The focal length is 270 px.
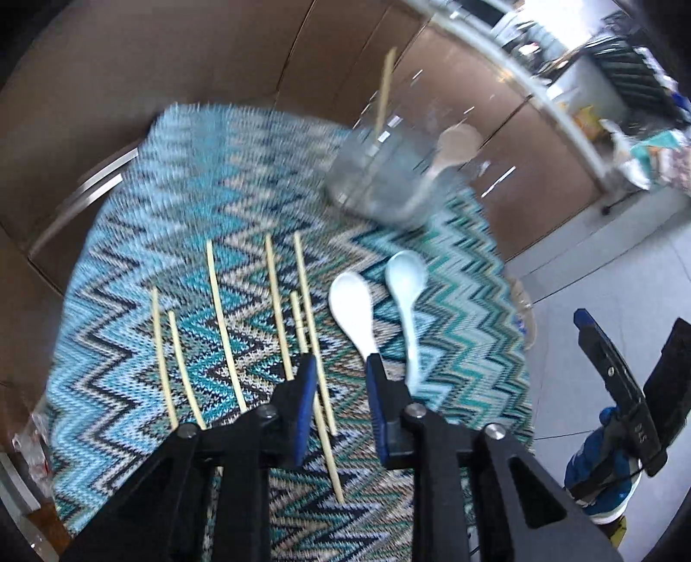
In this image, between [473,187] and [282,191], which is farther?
[473,187]

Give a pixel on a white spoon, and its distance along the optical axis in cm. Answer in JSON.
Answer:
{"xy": [352, 303], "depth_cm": 24.9}

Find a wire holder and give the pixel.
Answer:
(380, 177)

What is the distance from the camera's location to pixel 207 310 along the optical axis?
8.03 inches

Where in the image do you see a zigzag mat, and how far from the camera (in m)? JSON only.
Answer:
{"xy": [182, 225], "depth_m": 0.222}

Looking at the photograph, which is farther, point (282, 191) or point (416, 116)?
point (282, 191)

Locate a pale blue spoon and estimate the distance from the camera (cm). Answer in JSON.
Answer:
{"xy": [406, 281], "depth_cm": 28.4}

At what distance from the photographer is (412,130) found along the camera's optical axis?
0.756 ft

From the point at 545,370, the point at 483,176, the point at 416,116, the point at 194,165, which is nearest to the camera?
the point at 416,116

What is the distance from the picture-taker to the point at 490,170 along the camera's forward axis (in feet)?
2.76

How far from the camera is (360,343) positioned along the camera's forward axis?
240 millimetres

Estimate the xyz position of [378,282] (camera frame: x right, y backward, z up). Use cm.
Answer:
(4.0, -28.6, 1.0)

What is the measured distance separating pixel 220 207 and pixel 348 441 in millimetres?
257

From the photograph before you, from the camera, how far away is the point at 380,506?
0.18 meters

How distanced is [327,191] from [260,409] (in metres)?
0.27

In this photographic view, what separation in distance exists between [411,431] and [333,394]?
0.16 metres

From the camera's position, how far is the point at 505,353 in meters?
0.33

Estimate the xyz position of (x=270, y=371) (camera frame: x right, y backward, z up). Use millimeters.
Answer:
(-59, -205, -66)

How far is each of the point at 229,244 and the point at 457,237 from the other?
32.8cm

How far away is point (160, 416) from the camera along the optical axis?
153 millimetres

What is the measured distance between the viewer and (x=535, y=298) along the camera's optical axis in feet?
2.91
